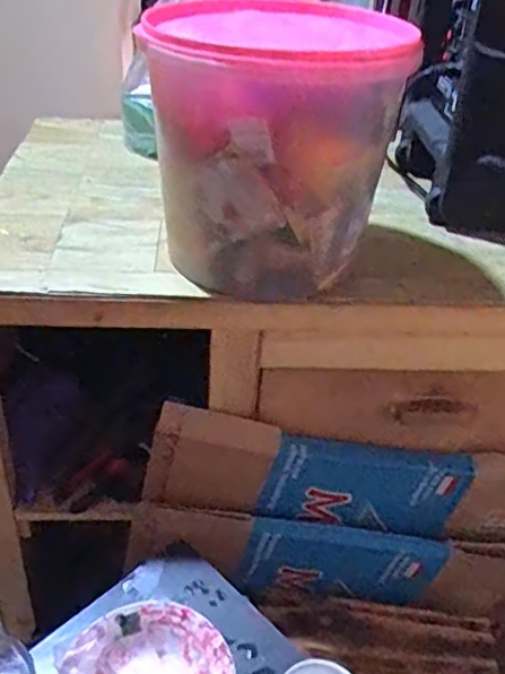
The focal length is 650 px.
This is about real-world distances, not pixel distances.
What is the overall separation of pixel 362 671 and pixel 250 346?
1.306ft

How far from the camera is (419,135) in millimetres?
960

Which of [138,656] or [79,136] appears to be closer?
[138,656]

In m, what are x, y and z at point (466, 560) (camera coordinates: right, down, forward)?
(0.270, 0.282, 0.834)

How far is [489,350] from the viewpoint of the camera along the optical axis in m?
0.707

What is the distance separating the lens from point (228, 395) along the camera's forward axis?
735 mm

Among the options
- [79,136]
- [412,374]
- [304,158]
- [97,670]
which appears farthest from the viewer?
[79,136]

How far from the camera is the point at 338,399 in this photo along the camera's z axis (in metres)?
0.752

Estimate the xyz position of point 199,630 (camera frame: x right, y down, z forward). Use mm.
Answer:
(-51, 283, 635)

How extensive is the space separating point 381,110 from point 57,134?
67.1cm

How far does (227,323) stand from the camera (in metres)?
0.675

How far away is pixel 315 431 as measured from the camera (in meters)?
0.770

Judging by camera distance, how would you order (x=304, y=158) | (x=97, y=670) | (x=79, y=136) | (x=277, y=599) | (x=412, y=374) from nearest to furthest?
(x=304, y=158)
(x=97, y=670)
(x=412, y=374)
(x=277, y=599)
(x=79, y=136)

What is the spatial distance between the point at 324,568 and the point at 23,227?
557 millimetres

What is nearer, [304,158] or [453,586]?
[304,158]

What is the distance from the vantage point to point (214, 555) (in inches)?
30.88

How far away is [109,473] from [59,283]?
0.309 m

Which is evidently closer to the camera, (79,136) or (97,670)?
(97,670)

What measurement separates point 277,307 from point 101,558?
499 millimetres

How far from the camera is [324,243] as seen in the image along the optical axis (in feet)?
2.089

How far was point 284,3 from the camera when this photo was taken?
73.6 cm

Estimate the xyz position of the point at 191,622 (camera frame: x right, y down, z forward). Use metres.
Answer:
(-0.059, 0.276, 0.637)

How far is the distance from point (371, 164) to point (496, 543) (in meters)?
0.510
